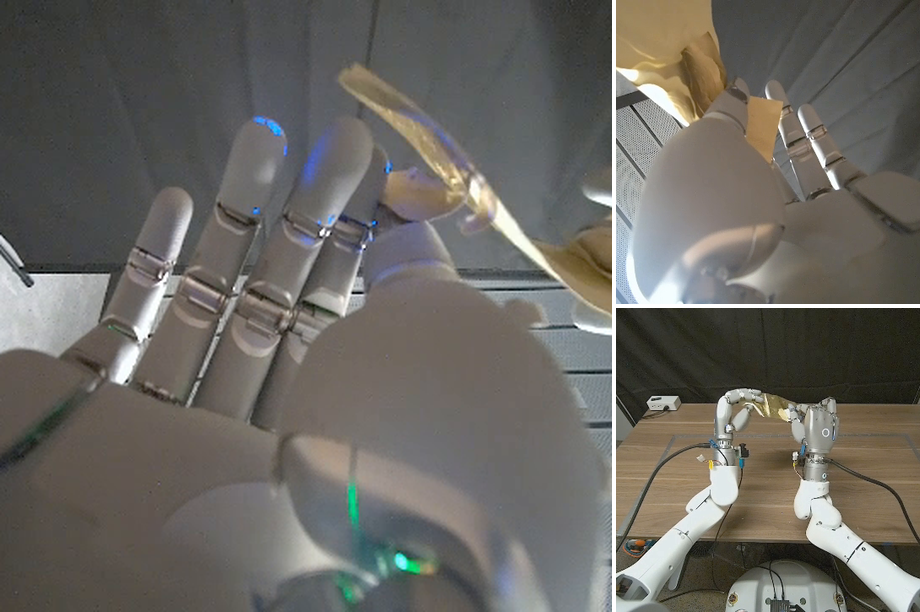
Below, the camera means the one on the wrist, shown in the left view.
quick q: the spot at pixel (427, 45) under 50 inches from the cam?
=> Yes
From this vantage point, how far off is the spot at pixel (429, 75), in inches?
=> 23.1 inches
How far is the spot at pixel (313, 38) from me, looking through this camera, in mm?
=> 528 millimetres
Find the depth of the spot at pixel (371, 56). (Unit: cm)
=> 55.7 centimetres
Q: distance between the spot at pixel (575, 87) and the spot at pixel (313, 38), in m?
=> 0.394 metres
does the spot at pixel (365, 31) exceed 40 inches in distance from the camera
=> No
